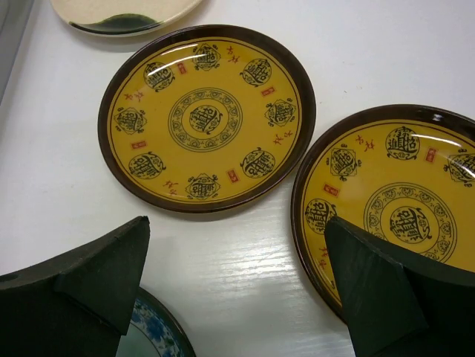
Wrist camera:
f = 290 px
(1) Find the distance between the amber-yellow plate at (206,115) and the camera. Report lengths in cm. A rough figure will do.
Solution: About 21 centimeters
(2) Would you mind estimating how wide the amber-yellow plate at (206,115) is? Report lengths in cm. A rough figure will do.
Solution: About 15 centimeters
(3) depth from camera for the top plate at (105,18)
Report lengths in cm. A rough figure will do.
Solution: About 26 centimeters
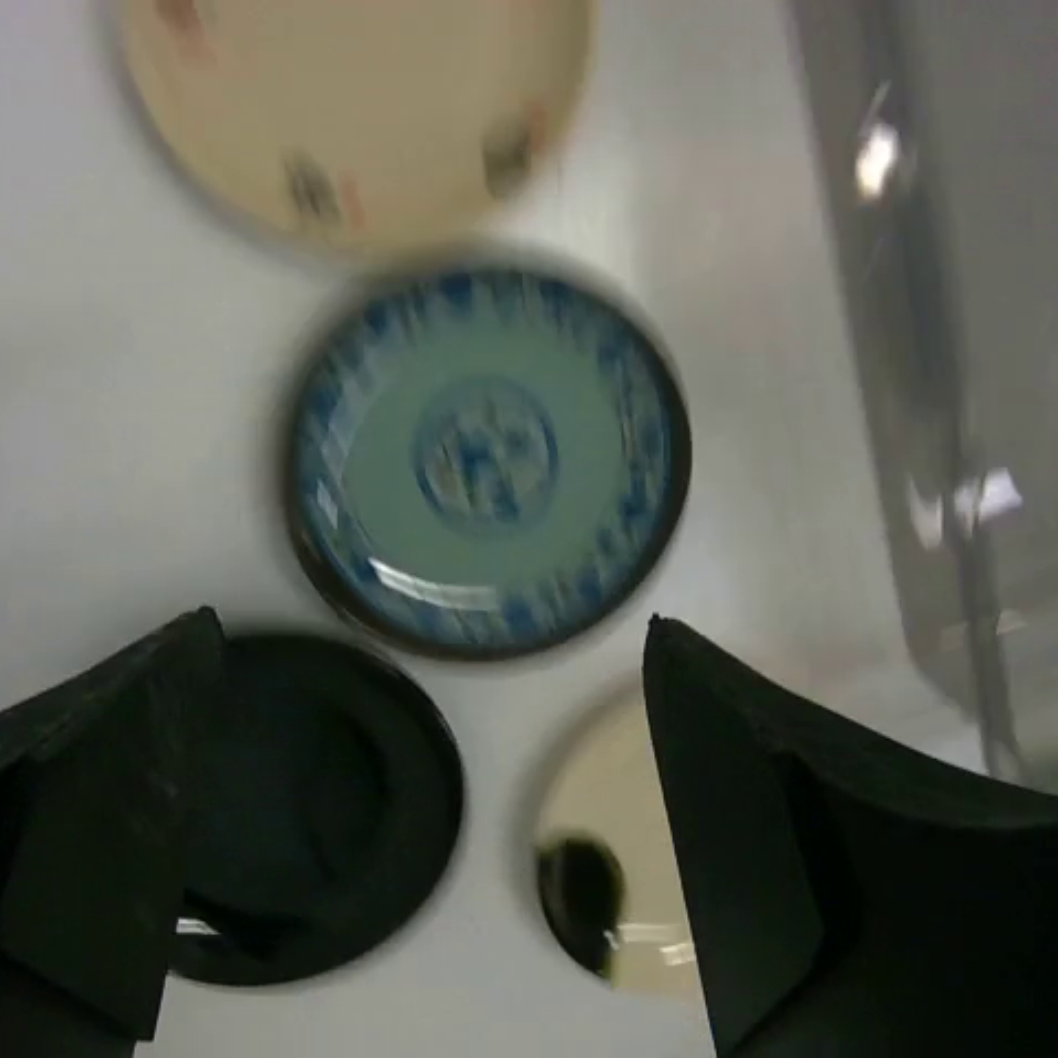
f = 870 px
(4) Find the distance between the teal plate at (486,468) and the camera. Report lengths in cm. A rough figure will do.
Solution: About 33 centimeters
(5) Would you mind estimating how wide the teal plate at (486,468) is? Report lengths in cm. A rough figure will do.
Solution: About 15 centimeters
